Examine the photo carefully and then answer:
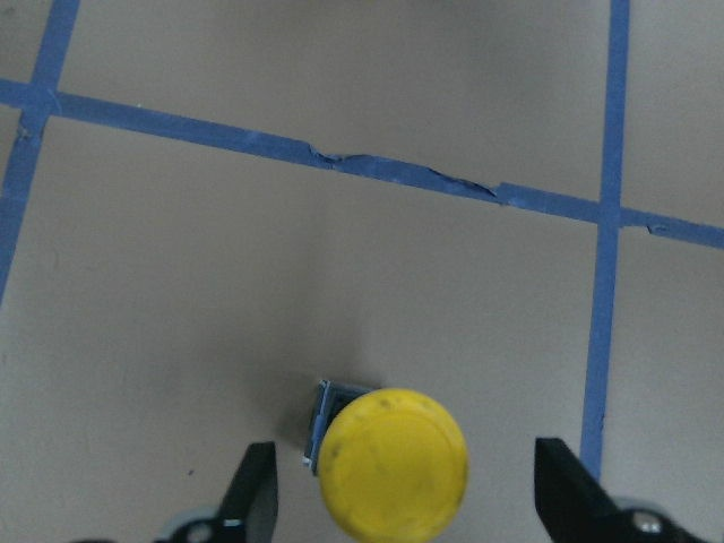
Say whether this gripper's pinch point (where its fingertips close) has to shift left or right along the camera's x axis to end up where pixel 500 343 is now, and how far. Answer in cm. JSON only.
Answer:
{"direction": "right", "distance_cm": 4.4}

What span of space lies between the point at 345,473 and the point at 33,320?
5.35 inches

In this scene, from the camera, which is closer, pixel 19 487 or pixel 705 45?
pixel 19 487

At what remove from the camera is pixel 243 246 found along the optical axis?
0.208 metres

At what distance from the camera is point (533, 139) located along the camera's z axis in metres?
0.232

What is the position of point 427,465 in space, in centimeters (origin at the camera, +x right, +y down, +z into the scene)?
(1.6, 4.9, 13.4)

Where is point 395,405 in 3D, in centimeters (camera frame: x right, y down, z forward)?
(0.8, 3.5, 13.6)

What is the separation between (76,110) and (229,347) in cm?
11.1

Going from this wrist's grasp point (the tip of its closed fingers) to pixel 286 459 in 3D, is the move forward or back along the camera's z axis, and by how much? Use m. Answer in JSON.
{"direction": "forward", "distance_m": 0.039}

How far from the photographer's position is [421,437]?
5.30 inches

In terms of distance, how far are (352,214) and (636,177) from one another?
0.131 meters

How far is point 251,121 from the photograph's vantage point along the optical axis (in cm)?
21.5

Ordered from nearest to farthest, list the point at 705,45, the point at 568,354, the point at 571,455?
the point at 571,455 < the point at 568,354 < the point at 705,45

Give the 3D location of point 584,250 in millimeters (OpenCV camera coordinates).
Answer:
(95, -9, 228)

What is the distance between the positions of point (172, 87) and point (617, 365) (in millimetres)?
217

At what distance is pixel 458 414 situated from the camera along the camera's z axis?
0.691 feet

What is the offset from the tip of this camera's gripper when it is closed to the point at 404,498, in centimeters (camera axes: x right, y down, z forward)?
(-0.2, -0.1, -2.8)

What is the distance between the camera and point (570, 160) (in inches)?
9.18

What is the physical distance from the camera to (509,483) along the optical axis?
0.210 m

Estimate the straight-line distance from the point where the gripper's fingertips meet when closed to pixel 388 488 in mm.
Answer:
29

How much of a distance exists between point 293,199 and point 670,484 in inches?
7.74

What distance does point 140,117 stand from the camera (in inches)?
8.21

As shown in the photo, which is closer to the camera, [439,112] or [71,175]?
[71,175]

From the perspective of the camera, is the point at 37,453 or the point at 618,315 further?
the point at 618,315

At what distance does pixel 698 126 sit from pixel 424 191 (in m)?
0.138

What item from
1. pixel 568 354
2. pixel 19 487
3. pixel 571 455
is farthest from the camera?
pixel 568 354

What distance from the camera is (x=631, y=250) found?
0.759 feet
